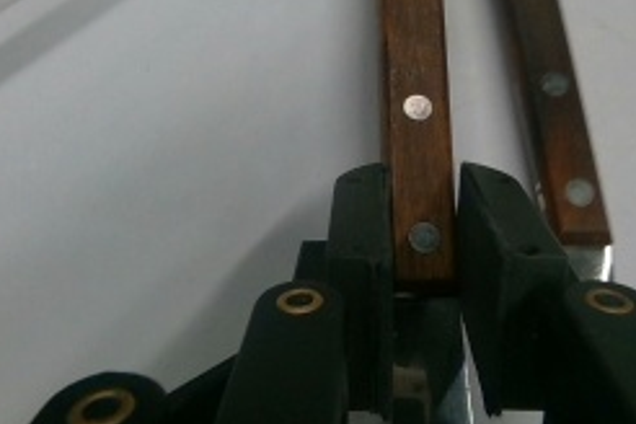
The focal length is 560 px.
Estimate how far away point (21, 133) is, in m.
0.12
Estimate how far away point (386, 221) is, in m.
0.08
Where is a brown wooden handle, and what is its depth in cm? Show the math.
Location: (544, 78)
Endpoints: (519, 79), (572, 67)
Size in the image = √((572 − 519)² + (79 − 67)²) = 54 px
True size ≈ 1.3 cm
Depth = focal length × true size ÷ size in the image = 560 × 1.3 ÷ 54 = 13.5 cm
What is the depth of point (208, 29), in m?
0.14
